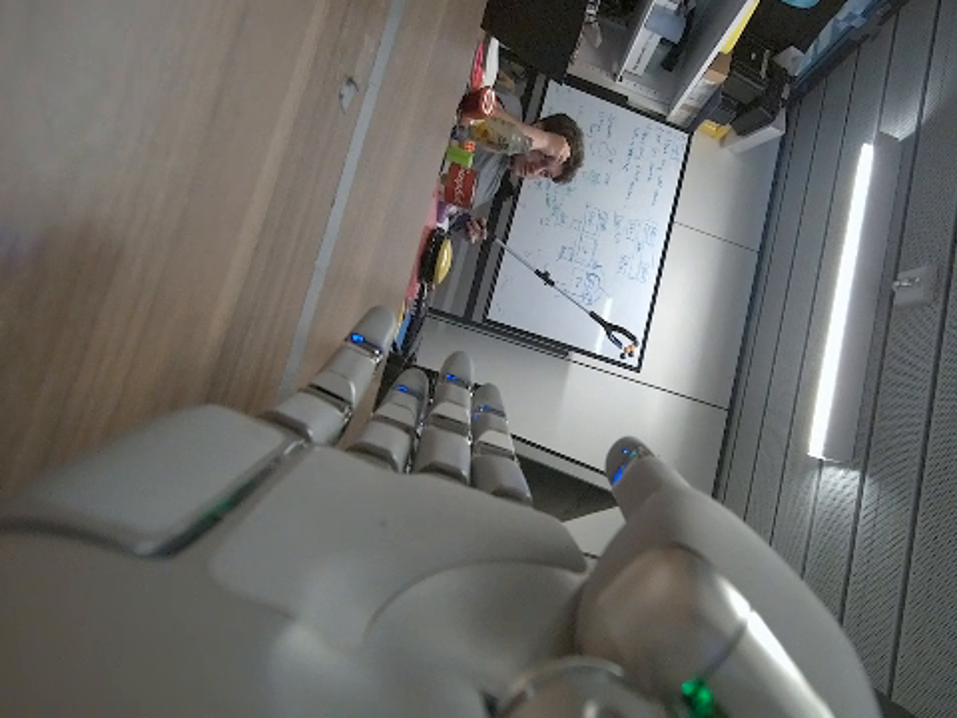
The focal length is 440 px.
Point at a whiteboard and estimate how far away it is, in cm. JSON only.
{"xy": [589, 230], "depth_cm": 216.1}
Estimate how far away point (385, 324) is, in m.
0.15
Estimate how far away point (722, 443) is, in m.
2.46
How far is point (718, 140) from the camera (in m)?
2.58
